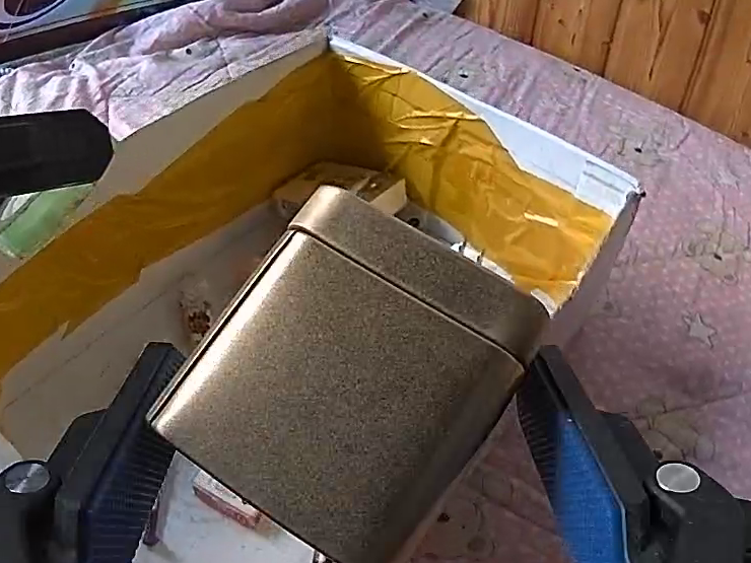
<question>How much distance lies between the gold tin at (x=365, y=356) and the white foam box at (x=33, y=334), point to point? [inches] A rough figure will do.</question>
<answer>12</answer>
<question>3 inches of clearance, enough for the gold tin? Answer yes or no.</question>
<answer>Yes.</answer>
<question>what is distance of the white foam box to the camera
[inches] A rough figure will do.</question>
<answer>13</answer>
